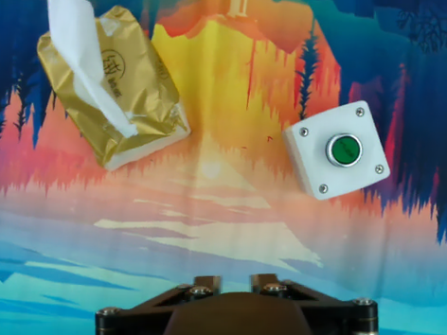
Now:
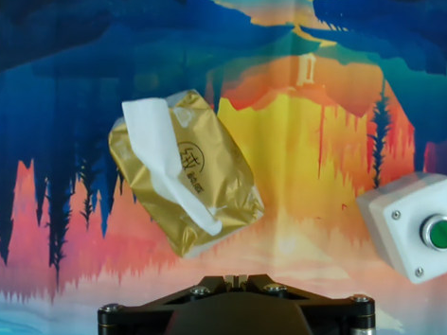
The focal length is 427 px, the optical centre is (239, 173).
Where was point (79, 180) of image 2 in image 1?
[14, 92]
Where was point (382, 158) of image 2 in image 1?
[308, 94]
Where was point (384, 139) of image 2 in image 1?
[311, 76]
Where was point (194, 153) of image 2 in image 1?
[116, 60]
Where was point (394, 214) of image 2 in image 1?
[302, 131]
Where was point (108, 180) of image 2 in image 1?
[42, 94]
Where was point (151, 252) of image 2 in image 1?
[79, 167]
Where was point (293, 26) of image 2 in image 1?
out of view
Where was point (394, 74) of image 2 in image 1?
[324, 14]
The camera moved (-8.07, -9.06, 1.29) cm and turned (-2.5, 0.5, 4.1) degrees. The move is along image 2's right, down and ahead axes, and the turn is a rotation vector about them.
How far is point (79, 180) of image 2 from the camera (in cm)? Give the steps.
In image 1: (14, 92)
Lens distortion: small
With the camera's turn undone = (14, 92) rotated by (2.5, -0.5, -4.1) degrees = (1, 89)
Shift in y = 89 - 180 = -91 px
Pixels from centre = 89 - 173 = -84 px
Depth = (focal length × move down - pixels from centre × move ahead) / shift = (427 × (-9.06) - (-84) × 1.29) / (-91) = (-3868.62 - (-108.36)) / (-91) = -3760.26 / (-91) = 41.3 cm
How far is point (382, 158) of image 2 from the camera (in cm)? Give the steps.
In image 1: (308, 94)
Lens distortion: small
With the camera's turn undone = (308, 94) rotated by (2.5, -0.5, -4.1) degrees = (298, 70)
Shift in y = 70 - 158 = -88 px
Pixels from centre = 70 - 173 = -103 px
Depth = (focal length × move down - pixels from centre × move ahead) / shift = (427 × (-9.06) - (-103) × 1.29) / (-88) = (-3868.62 - (-132.87)) / (-88) = -3735.75 / (-88) = 42.5 cm
